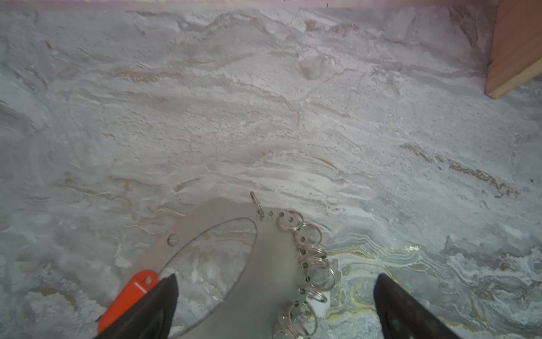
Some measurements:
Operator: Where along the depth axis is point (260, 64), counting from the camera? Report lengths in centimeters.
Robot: Roughly 23 cm from the viewpoint.
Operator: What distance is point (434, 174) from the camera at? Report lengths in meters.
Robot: I'd estimate 0.20 m.
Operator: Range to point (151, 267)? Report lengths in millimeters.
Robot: That's 166 mm.
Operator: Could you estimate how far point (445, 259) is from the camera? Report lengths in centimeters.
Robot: Roughly 18 cm.
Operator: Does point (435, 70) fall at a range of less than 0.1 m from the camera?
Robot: no
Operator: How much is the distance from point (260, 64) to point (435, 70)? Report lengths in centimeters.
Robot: Best guess: 21 cm.
